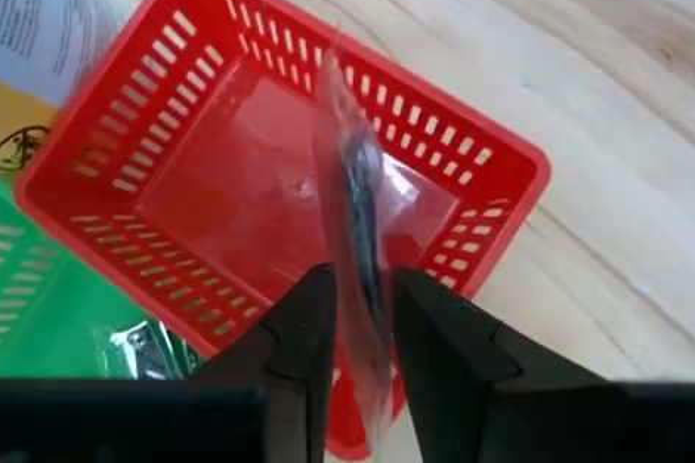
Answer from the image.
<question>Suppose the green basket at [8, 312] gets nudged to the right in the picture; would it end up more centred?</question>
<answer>yes</answer>
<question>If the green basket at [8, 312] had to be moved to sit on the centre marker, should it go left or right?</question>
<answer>right</answer>
